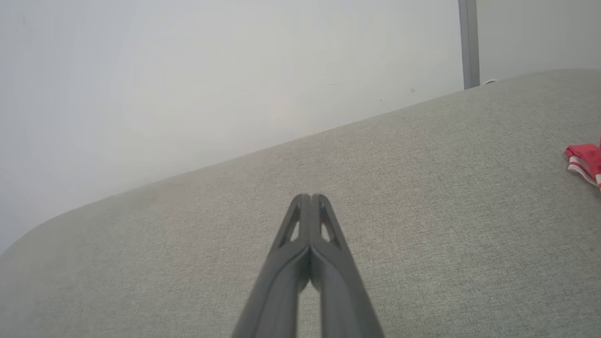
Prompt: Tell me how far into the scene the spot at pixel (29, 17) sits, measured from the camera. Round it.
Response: About 51 cm from the camera.

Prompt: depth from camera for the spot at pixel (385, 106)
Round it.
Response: Close to 62 cm.

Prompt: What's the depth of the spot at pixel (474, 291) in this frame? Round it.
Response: Roughly 20 cm.

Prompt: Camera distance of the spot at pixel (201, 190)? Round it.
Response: 43 cm or so.

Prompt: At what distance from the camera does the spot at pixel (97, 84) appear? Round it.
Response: It's roughly 59 cm from the lens.

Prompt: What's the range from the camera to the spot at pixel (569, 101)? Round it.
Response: The spot at pixel (569, 101) sits about 32 cm away.

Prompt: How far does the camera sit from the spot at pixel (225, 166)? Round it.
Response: I'd say 47 cm.

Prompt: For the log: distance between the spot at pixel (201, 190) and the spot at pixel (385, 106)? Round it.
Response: Looks like 40 cm.

